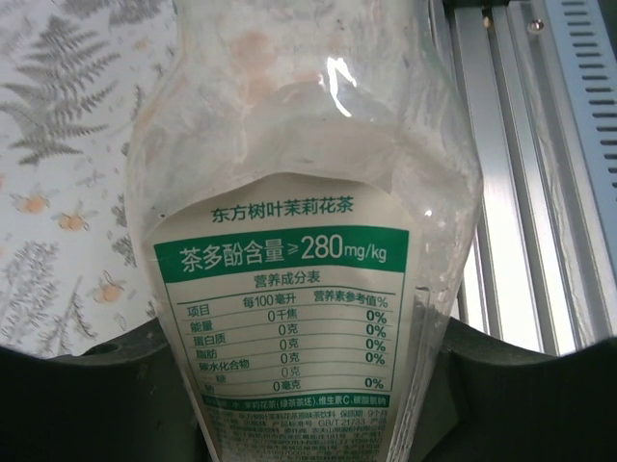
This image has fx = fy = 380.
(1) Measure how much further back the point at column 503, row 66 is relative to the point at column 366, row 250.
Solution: Close to 0.220 m.
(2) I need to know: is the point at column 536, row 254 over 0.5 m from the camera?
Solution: No.
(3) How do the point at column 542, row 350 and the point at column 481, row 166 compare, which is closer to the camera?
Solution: The point at column 542, row 350, I think.
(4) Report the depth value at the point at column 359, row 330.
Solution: Depth: 0.069 m.
